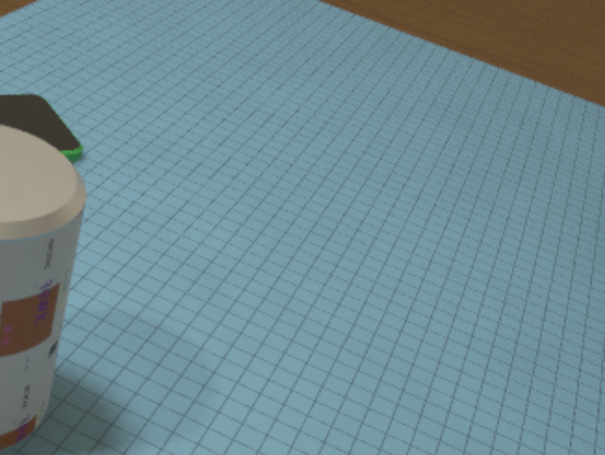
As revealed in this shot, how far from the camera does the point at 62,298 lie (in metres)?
0.334

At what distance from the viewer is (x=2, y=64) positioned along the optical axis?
634 millimetres

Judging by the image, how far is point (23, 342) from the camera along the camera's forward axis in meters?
0.323

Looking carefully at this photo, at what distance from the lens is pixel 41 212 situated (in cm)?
30.4

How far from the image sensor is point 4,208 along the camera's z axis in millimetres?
300

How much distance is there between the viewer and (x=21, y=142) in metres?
0.338

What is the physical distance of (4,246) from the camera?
0.964 feet

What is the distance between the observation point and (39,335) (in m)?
0.329
